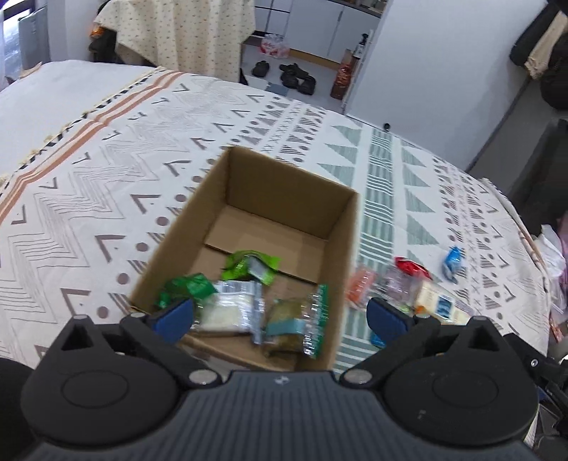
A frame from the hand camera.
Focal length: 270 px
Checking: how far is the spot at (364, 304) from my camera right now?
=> Roughly 0.307 m.
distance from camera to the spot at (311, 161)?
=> Somewhere near 0.468 m.
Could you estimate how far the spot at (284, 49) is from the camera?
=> Around 2.066 m.
